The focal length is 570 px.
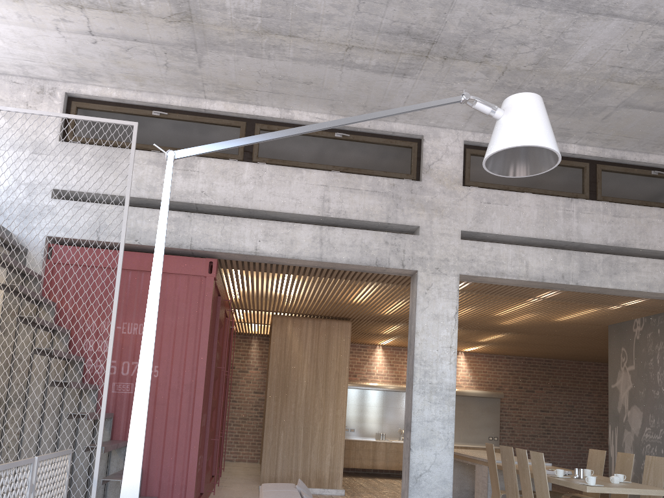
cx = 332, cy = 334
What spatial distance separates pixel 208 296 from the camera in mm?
6662

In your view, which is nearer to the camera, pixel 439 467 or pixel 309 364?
pixel 439 467

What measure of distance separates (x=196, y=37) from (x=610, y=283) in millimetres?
5630

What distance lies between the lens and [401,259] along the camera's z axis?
6910 millimetres

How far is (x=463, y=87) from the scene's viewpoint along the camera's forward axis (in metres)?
6.28

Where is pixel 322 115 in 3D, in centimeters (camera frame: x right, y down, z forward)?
(-12, -271, 701)

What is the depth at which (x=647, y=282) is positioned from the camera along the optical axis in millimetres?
7280

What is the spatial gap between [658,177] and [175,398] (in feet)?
22.5

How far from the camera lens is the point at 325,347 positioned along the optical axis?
10.6 meters

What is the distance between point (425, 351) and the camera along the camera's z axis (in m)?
6.80

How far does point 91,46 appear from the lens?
596cm

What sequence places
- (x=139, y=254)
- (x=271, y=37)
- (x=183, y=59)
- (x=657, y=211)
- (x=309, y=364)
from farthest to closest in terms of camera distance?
(x=309, y=364) → (x=657, y=211) → (x=139, y=254) → (x=183, y=59) → (x=271, y=37)

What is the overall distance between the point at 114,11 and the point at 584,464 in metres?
14.6

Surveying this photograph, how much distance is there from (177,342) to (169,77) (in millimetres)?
3005

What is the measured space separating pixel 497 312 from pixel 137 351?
18.8 ft

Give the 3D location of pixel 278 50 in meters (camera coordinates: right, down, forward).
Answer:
(-0.55, -2.92, 5.84)

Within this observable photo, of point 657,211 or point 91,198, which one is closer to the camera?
point 91,198

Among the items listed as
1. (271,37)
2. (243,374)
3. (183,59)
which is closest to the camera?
(271,37)

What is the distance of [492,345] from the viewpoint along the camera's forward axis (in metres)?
13.4

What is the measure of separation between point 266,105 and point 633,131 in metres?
4.51

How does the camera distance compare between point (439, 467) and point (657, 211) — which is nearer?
point (439, 467)

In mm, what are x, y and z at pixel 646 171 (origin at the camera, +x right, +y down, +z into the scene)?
(4191, -2172, 7571)

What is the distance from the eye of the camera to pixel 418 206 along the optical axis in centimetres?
702
